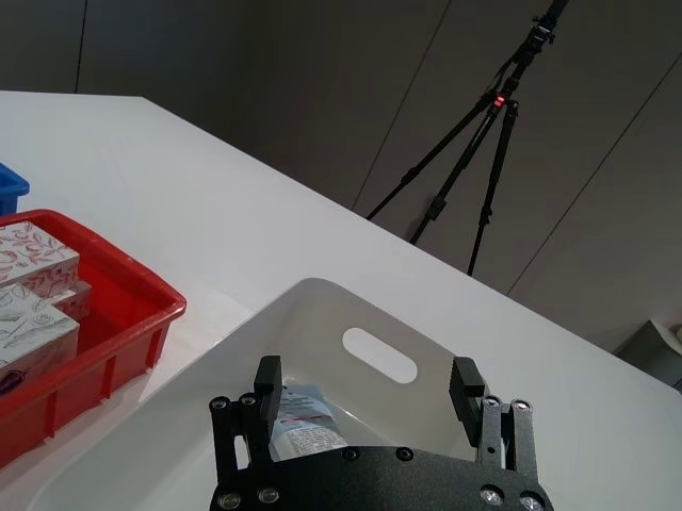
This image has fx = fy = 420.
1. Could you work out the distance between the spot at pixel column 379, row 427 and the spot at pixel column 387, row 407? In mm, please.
23 mm
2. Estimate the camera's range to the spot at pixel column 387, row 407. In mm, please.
442 mm
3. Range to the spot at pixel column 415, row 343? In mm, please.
418 mm
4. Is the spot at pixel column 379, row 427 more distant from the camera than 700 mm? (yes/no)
no
